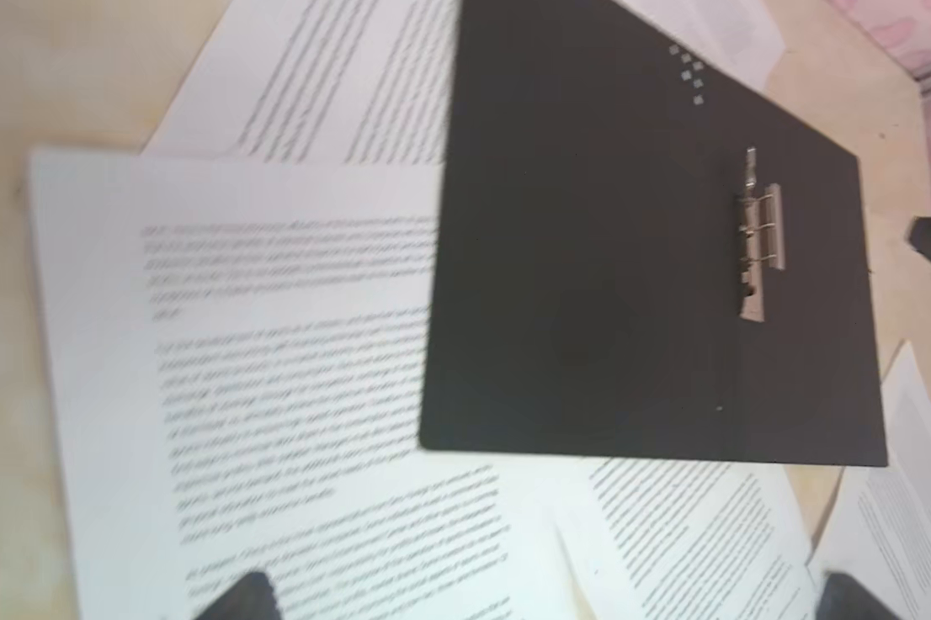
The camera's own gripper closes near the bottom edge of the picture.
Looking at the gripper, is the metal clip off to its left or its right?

right

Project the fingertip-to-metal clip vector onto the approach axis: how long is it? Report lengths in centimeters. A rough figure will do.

39

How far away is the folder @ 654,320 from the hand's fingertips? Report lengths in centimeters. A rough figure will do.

31

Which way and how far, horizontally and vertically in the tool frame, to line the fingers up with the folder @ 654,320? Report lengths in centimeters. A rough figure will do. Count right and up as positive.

8, -11

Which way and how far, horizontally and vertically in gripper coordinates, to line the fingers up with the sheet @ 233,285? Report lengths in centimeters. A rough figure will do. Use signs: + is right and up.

-13, -2

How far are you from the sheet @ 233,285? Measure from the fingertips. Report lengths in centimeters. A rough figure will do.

21

